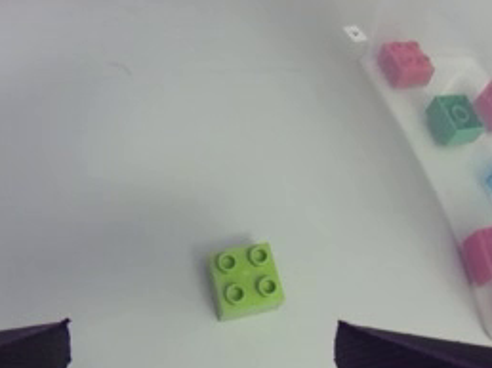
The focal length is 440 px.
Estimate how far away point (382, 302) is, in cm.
22.8
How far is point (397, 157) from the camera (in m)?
0.27
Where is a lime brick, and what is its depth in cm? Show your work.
Position in the image: (250, 283)
Endpoints: (236, 247), (252, 314)
Size in pixels = √((252 − 236)² + (314 − 247)²) = 69 px
True size ≈ 3.4 cm
Distance from the camera = focal length × true size ÷ size in pixels = 440 × 3.4 ÷ 69 = 21.7 cm
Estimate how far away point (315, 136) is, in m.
0.27
